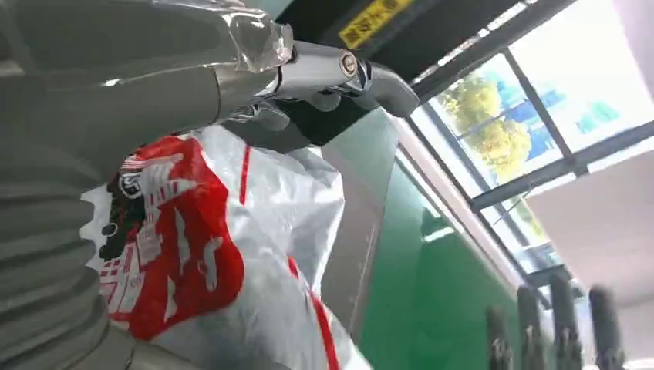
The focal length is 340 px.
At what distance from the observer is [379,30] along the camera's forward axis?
0.335 metres

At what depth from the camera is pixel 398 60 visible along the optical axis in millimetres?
343

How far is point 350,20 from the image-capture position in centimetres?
33.9

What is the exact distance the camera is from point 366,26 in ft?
1.106
